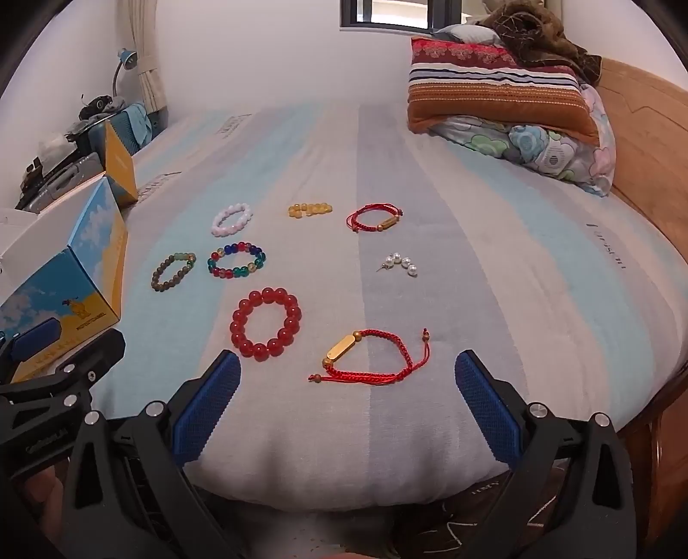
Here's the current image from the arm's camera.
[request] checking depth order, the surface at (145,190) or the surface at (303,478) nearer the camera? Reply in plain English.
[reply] The surface at (303,478) is nearer.
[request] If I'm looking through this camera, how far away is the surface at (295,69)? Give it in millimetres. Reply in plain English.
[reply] It's roughly 911 millimetres from the lens.
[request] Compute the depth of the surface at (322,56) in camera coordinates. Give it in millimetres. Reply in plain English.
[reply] The camera is 868 millimetres from the surface at (322,56).
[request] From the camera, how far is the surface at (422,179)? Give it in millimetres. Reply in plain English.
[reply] Somewhere near 475 millimetres.
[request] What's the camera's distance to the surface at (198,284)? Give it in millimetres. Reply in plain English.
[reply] About 266 millimetres.
